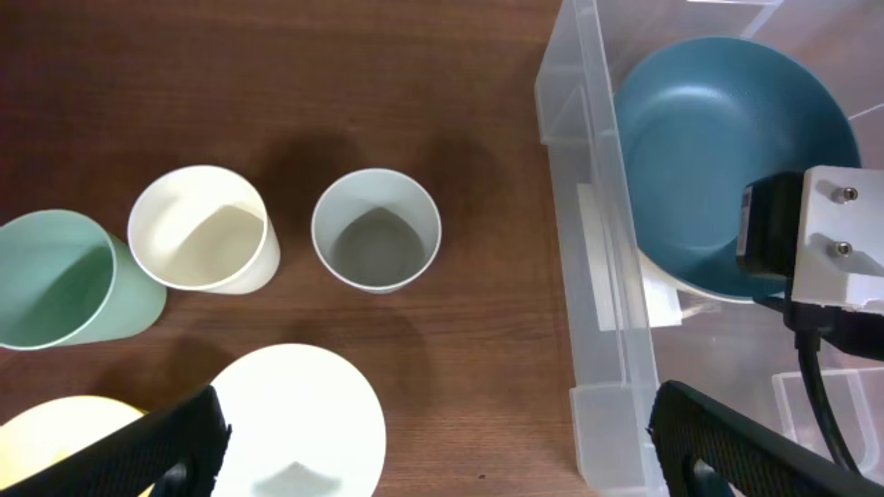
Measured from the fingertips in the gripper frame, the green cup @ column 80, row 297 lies 10.0 in to the left, 3.7 in down and 7.6 in forward.
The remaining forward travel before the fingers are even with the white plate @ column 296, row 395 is 6.4 in.
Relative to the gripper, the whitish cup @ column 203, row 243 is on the left.
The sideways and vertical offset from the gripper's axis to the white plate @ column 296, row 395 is 4.0 in to the left and 6.1 in down.
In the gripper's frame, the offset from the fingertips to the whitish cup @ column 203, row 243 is 6.9 in to the left, 2.6 in down and 8.8 in forward.
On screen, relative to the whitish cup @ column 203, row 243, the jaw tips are lower.
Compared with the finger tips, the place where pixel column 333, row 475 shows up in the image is lower.
